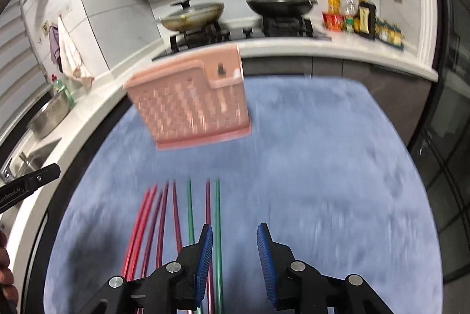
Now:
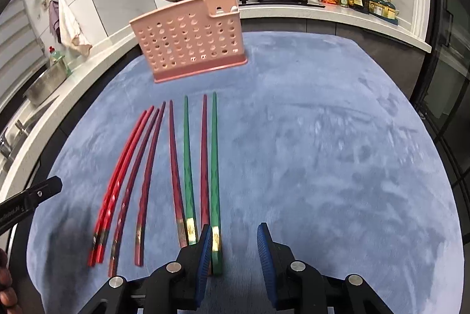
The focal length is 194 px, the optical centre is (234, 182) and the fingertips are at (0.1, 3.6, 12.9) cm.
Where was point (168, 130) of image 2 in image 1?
[173, 222]
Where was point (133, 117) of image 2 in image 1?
[137, 194]
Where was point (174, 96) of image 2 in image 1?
[177, 175]
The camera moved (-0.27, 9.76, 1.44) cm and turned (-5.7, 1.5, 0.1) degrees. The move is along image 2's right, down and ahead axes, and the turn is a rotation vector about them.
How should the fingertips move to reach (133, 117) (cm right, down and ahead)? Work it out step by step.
Same point in image 1: (137, 194)
Lens distortion: too large to triangulate
Estimated depth ~ 27.9 cm
Right of the camera ~ -16.8 cm
Down from the camera ~ -10.9 cm
Offset = (right, down, depth) - fingertips = (-16.8, -10.9, 27.9) - (0.1, 3.6, 12.9) = (-16.9, -14.5, 15.0) cm
Between the fingers? no
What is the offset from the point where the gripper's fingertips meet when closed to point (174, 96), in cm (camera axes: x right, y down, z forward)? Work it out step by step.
Same point in image 1: (177, 175)
Lens distortion: too large to triangulate
Estimated depth ~ 28.5 cm
Right of the camera ~ -9.8 cm
Down from the camera ~ -14.1 cm
Offset = (right, down, depth) - fingertips = (-9.8, -14.1, 28.5) - (0.1, 3.6, 12.9) = (-9.9, -17.7, 15.6) cm
Between the fingers? no
